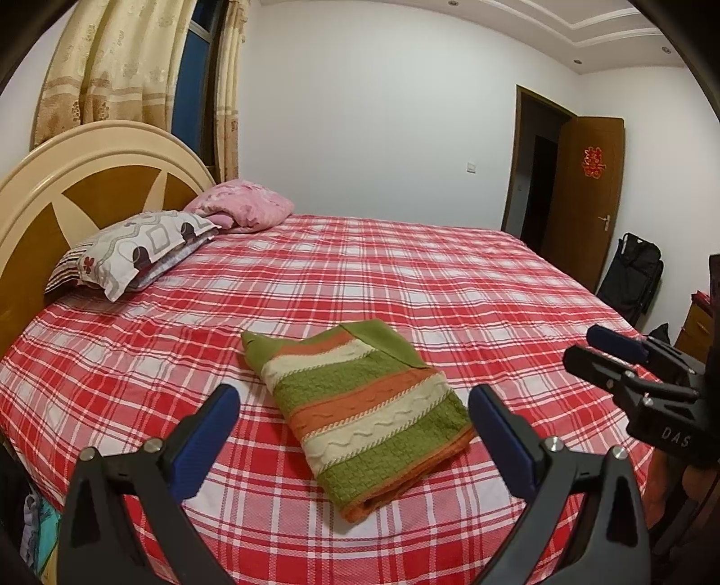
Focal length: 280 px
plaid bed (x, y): (405, 278)
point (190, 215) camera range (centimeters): 80
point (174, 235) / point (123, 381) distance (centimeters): 54
